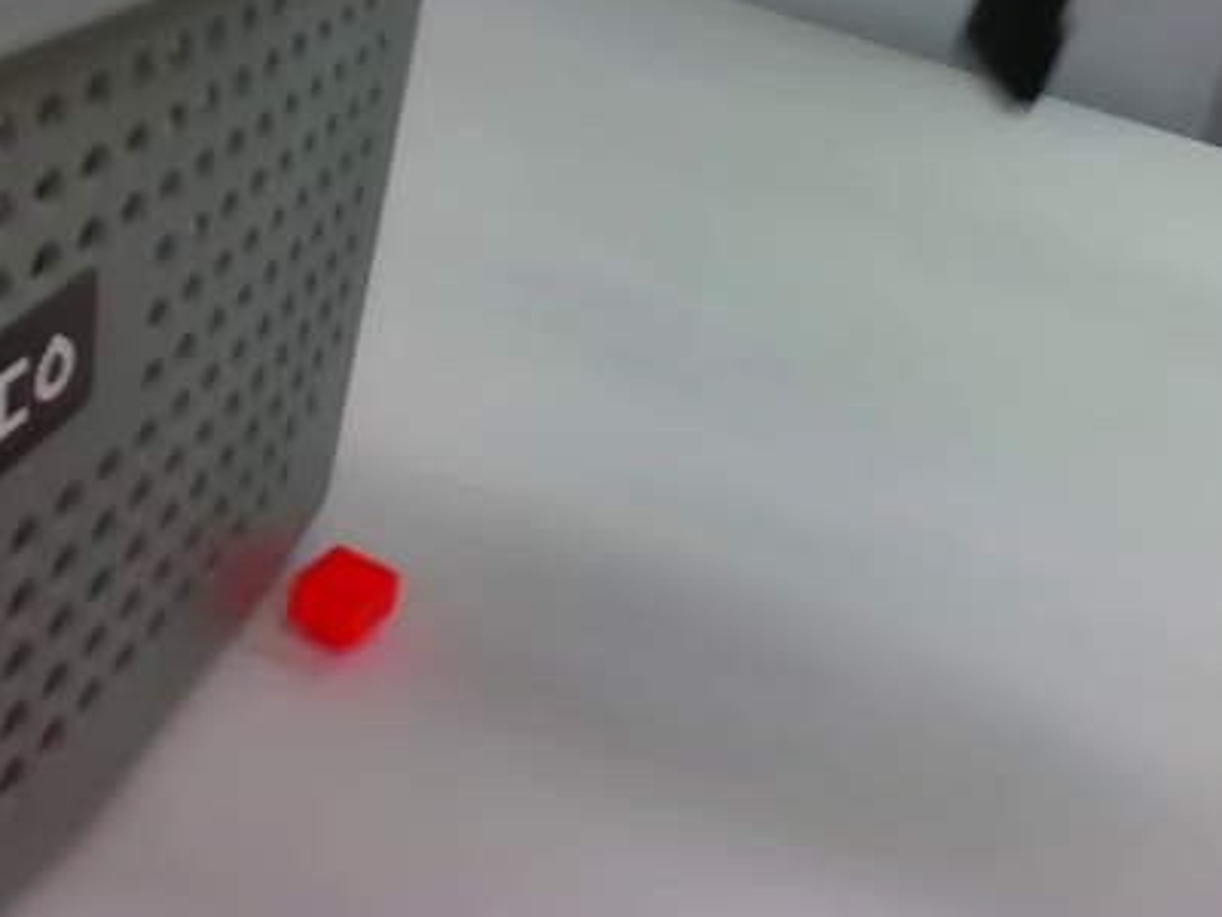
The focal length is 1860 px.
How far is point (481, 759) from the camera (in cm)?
34.8
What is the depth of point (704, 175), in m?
0.641
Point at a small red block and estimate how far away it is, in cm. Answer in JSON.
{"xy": [343, 591], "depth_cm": 36.9}
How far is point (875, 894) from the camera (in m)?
0.339
